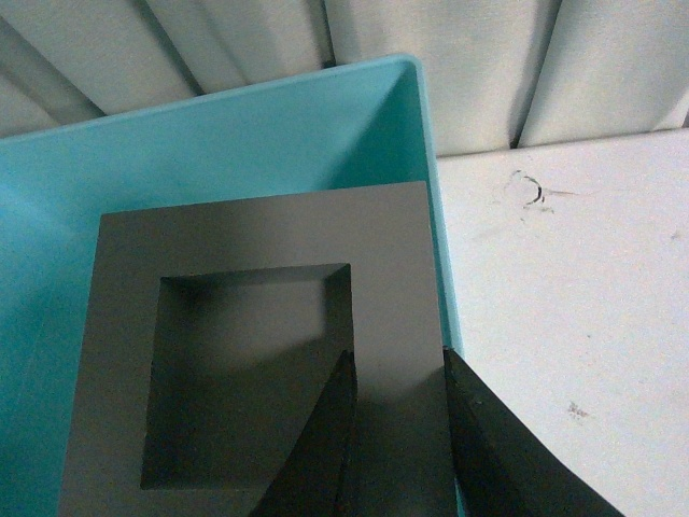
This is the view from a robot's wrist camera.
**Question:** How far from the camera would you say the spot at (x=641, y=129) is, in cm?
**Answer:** about 28.9 centimeters

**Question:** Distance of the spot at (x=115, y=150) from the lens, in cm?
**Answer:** about 27.9 centimeters

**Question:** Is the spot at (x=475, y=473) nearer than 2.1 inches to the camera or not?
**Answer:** nope

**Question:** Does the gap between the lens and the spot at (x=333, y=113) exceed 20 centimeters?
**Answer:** yep

